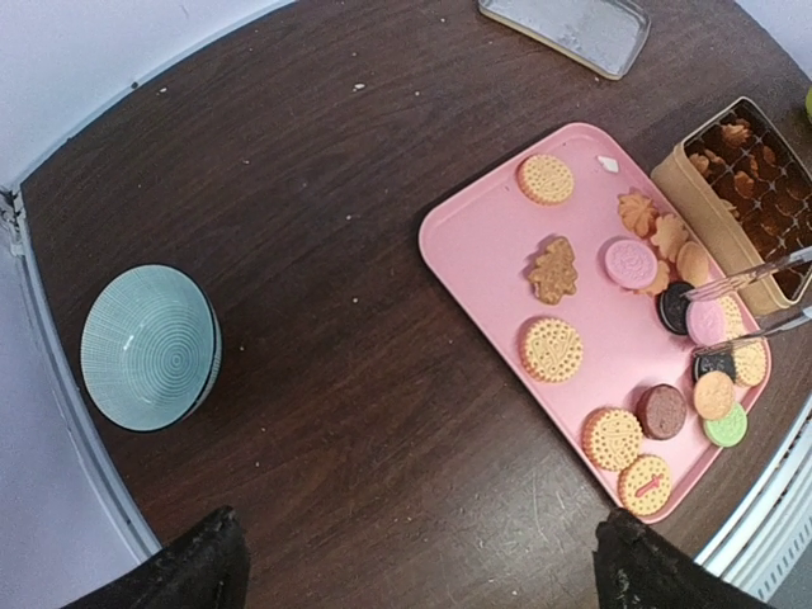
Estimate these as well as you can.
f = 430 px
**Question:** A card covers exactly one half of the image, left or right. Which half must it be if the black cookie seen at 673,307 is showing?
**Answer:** left

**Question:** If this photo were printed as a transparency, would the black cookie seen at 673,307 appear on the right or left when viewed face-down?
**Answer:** left

